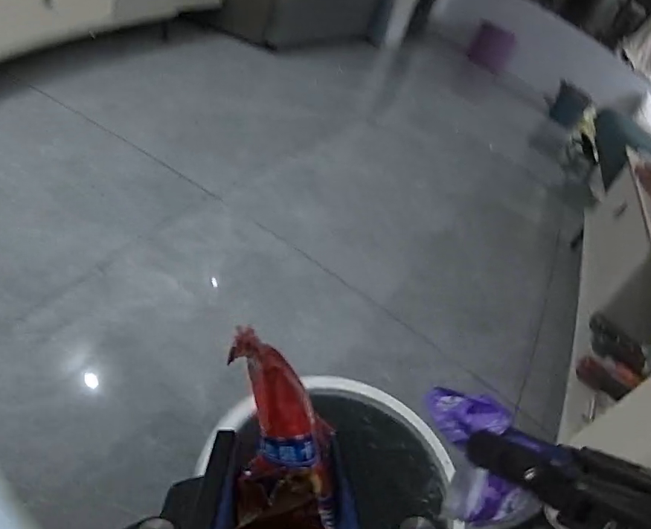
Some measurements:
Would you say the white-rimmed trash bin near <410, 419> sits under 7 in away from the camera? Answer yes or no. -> no
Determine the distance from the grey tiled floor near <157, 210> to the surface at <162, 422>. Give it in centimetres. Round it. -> The 3D distance between the grey tiled floor near <157, 210> and the surface at <162, 422> comes to 48 cm.
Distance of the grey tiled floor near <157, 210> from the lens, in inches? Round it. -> In camera coordinates, the grey tiled floor near <157, 210> has a depth of 36 in.
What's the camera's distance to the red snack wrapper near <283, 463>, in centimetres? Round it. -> The camera is separated from the red snack wrapper near <283, 463> by 10 cm.
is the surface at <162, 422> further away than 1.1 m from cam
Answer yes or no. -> no
